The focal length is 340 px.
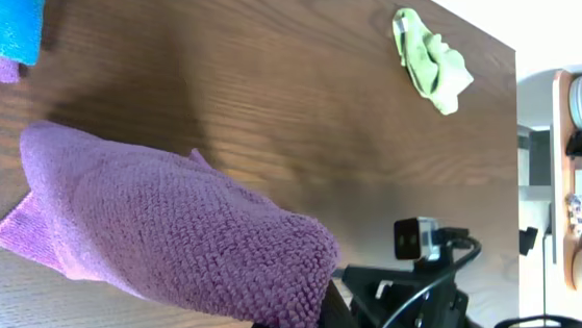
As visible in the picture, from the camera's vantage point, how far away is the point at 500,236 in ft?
2.502

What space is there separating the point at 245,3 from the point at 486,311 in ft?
2.524

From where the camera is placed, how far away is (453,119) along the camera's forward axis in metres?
0.668

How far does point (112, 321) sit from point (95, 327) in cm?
1.4

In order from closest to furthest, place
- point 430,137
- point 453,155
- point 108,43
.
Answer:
point 108,43 → point 430,137 → point 453,155

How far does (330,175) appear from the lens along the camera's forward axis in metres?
0.472

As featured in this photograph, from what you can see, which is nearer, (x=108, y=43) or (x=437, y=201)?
(x=108, y=43)

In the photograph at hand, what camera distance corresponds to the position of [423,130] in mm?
605

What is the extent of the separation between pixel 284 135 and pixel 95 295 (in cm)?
26.1

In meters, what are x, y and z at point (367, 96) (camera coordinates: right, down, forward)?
(0.118, -0.104, 0.523)

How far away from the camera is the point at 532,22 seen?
0.761 metres

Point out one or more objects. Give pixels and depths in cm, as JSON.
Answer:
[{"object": "blue cloth", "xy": [4, 23], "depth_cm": 23.2}]

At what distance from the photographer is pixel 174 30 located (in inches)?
14.13

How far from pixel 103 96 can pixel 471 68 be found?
705mm

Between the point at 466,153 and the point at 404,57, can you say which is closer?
the point at 404,57

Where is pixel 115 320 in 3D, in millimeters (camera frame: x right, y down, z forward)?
(-163, 145, 313)

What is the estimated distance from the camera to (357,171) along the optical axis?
50.4cm

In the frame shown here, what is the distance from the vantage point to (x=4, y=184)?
275mm
